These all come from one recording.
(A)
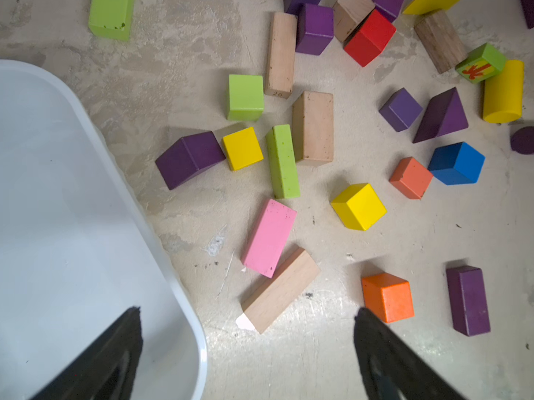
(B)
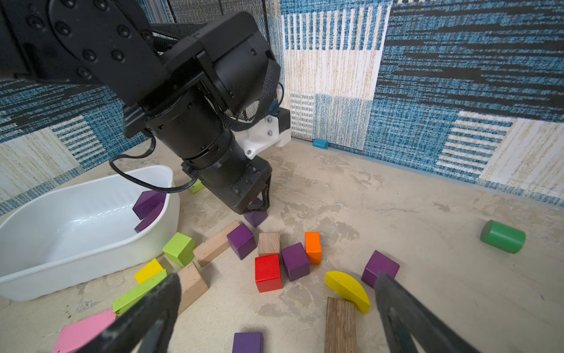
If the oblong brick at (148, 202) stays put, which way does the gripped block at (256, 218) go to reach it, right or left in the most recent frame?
left
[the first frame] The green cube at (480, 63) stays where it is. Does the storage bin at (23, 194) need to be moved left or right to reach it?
right
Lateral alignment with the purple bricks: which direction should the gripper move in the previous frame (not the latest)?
left
